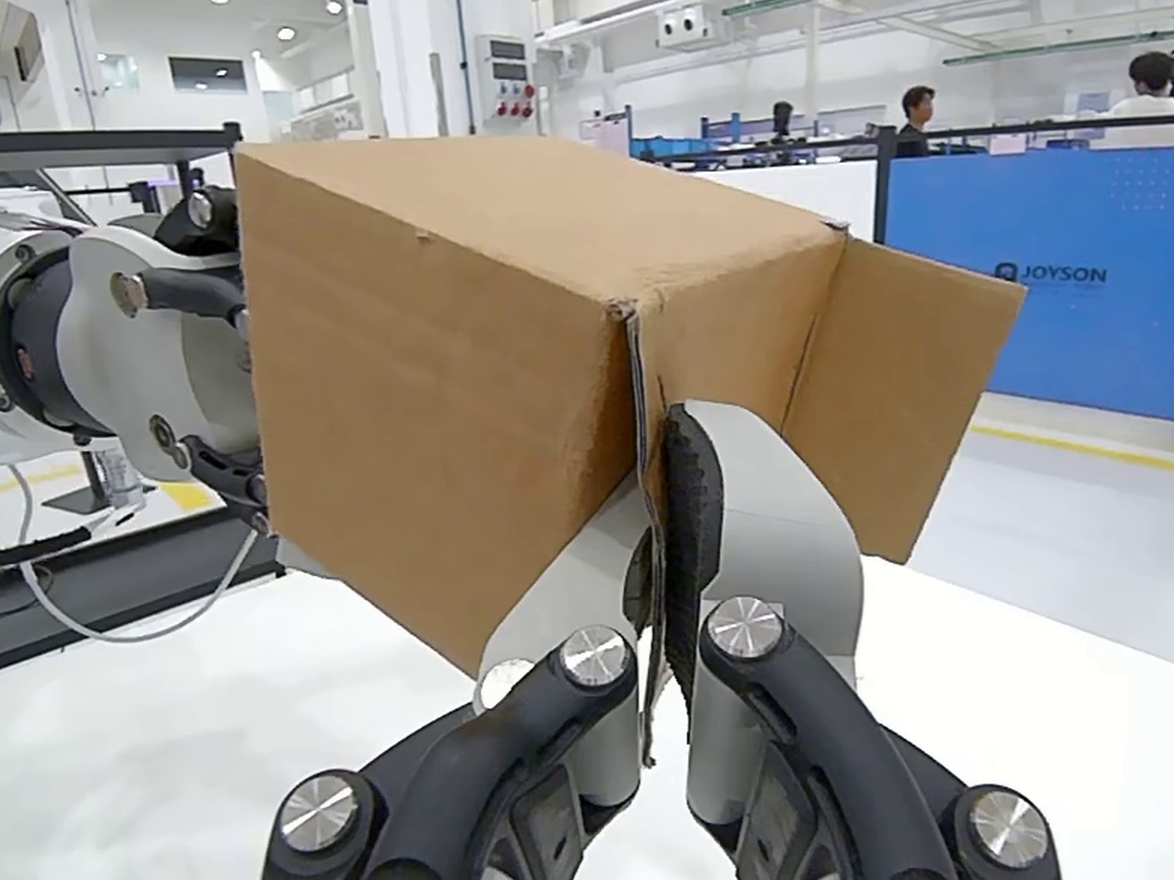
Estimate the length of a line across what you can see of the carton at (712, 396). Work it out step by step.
Real size ~ 16.0 cm
Endpoints: (258, 412), (985, 387)
Size in pixels = sqrt((985 - 258)**2 + (412 - 387)**2) = 727 px
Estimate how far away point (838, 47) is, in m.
5.417
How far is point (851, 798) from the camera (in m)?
0.069
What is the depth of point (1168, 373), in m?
2.392
